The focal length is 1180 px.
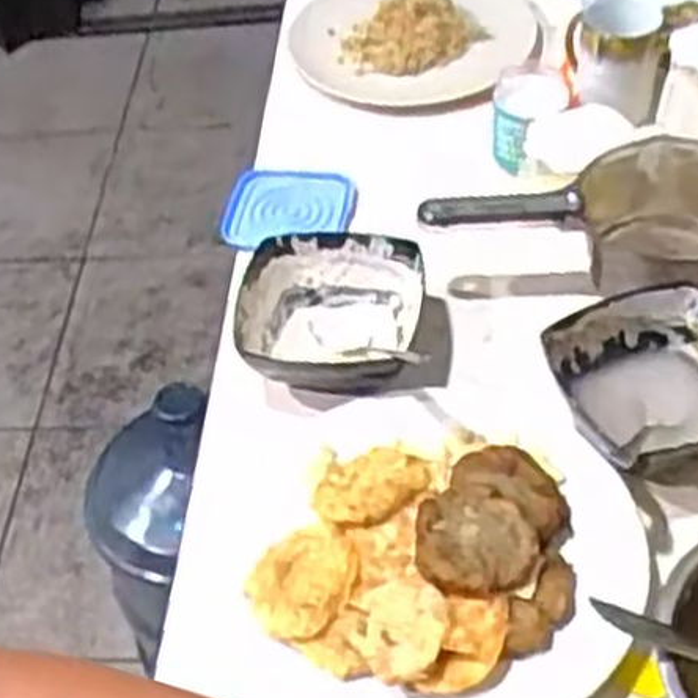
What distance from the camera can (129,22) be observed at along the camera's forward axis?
2.618 m

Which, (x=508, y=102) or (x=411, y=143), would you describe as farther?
(x=411, y=143)

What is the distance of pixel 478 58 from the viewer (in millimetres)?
1205

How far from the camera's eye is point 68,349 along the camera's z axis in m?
2.031

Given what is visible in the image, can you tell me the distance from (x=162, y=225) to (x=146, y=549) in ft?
3.376

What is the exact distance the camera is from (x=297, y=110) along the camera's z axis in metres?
1.211

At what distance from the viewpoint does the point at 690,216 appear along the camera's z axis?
0.997m

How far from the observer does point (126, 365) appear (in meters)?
1.985

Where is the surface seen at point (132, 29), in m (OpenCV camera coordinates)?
(-0.493, -0.728, 2.654)

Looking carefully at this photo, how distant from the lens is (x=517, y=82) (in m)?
1.063

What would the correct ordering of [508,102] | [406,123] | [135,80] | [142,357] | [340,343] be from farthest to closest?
[135,80]
[142,357]
[406,123]
[508,102]
[340,343]

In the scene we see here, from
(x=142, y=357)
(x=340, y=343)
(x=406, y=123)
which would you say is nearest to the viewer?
(x=340, y=343)

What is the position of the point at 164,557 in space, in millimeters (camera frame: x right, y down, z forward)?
(-196, 221, 1256)

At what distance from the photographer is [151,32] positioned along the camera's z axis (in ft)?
8.834

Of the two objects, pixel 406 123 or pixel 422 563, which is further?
pixel 406 123

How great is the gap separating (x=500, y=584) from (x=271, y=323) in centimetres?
29.7

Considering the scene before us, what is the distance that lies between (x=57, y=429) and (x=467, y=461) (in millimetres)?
1154

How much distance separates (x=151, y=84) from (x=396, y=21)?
1.451 meters

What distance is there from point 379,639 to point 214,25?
207.6 centimetres

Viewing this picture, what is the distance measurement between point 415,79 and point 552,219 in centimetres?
32.7

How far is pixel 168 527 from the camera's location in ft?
4.169

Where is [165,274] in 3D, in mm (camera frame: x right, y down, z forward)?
(-327, -134, 2094)

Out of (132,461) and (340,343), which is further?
(132,461)
